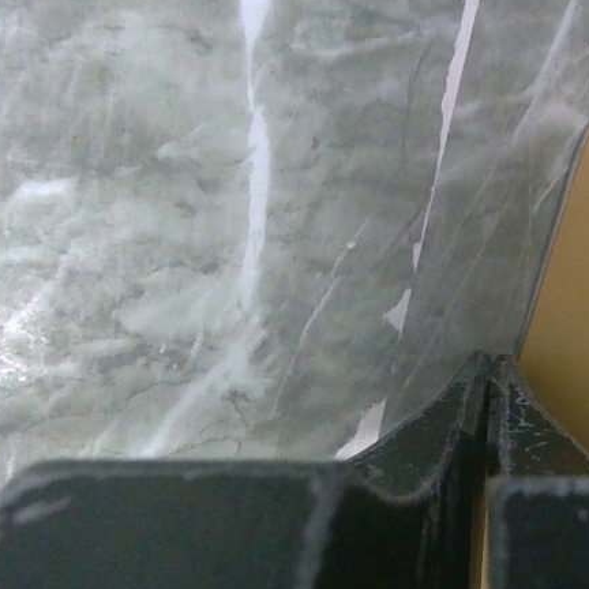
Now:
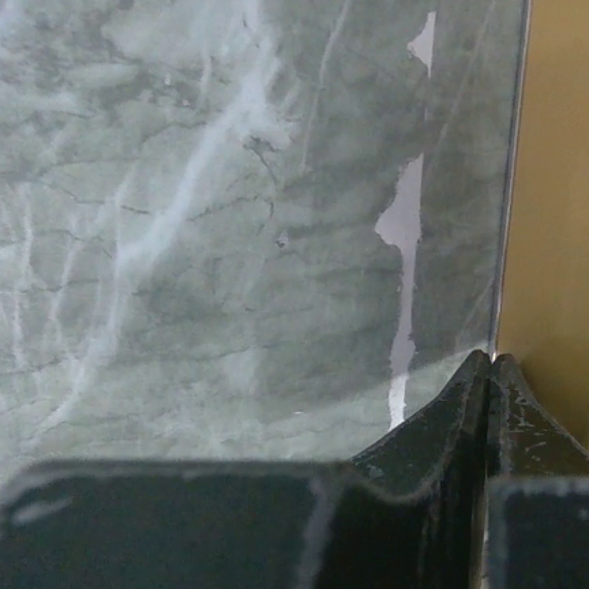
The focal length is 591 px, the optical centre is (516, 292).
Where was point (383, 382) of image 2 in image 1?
hidden
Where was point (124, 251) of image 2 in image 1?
hidden
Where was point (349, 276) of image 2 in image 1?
hidden
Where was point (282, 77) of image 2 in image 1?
[266, 343]
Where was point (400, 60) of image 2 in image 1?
[374, 327]
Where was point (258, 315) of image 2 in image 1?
hidden
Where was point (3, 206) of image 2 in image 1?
out of view
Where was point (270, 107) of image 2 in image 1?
[251, 367]
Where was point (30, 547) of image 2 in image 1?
on the gripper
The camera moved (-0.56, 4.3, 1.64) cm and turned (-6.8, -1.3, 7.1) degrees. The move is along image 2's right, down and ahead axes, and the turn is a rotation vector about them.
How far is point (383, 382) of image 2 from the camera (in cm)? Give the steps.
Match in image 1: hidden, so can't triangulate
Depth by eye ~ 15.0 cm
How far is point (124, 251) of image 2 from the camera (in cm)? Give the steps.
Match in image 1: hidden, so can't triangulate
Depth by eye ~ 11.0 cm
